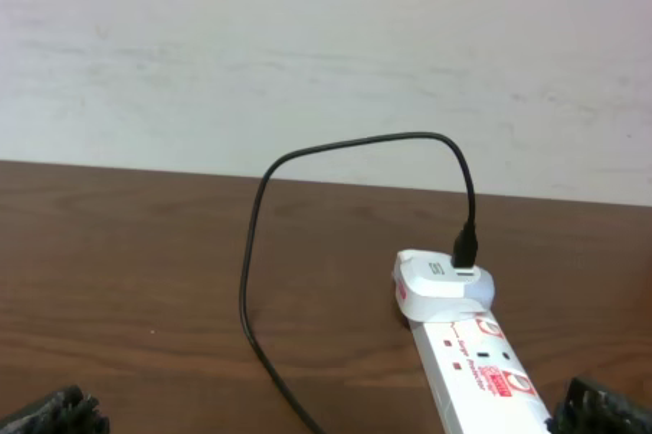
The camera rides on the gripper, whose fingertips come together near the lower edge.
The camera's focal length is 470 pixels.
**Question:** how far forward must the claw go to be level with the white adapter at 495,416
**Answer:** 14.0 cm

**Question:** How far must I translate sideways so my jaws align with the white adapter at 495,416?
**Answer:** 10.5 cm to the right

